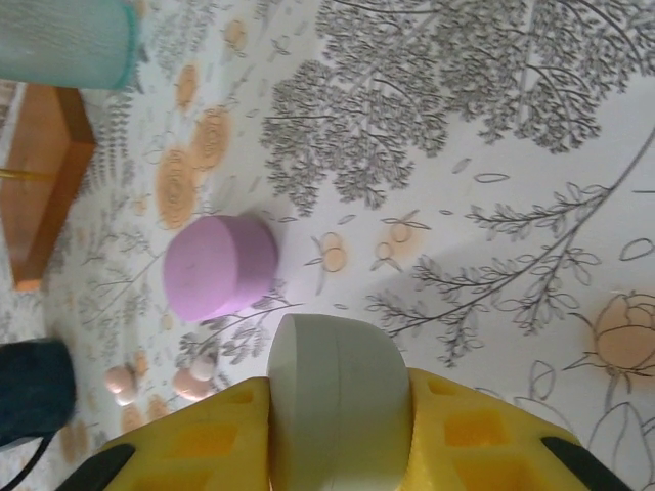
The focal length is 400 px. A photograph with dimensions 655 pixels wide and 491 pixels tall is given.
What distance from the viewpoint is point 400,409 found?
0.252 ft

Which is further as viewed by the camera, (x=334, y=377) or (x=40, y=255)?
(x=40, y=255)

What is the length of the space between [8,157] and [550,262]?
0.491 meters

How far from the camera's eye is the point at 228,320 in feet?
0.642

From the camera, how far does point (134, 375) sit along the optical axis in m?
0.266

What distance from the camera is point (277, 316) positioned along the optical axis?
0.173 metres

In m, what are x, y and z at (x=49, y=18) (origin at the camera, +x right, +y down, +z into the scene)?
(-0.147, -0.119, 0.207)

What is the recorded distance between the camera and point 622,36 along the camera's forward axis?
93 millimetres

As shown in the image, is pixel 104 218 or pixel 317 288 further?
pixel 104 218

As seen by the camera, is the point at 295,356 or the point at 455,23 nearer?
the point at 295,356

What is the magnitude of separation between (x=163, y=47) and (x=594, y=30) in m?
0.220

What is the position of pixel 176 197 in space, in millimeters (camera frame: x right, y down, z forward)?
(-87, -27, 225)

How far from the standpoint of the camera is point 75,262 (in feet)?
1.093

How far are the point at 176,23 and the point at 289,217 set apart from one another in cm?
14.3

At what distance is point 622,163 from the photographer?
0.094 m

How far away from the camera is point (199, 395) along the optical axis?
198 mm

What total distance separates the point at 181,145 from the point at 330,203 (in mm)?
114

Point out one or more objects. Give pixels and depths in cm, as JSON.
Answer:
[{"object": "teal cup", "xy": [67, 41], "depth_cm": 21.8}, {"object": "pale charging case", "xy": [333, 399], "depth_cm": 7.4}]
